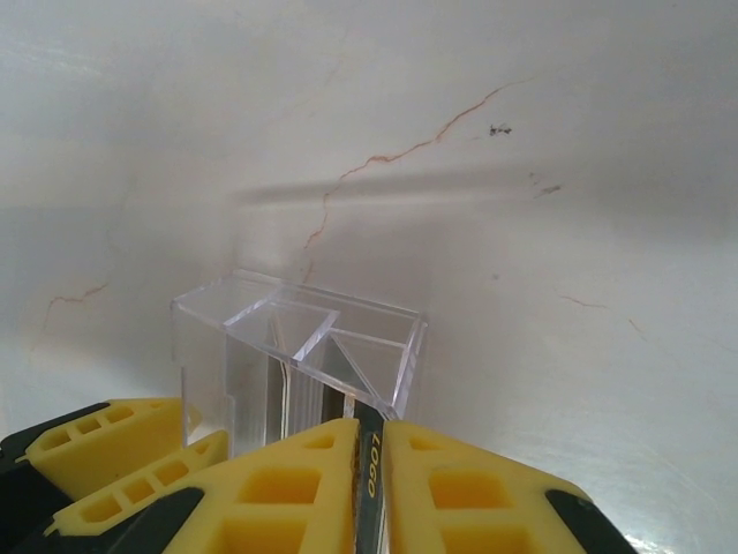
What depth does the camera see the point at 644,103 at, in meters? It's 0.118 meters away.
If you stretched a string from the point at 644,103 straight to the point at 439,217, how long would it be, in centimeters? ~6.4 centimeters
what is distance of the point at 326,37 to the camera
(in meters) Somewhere near 0.163 meters.
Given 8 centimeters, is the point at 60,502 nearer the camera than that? No.
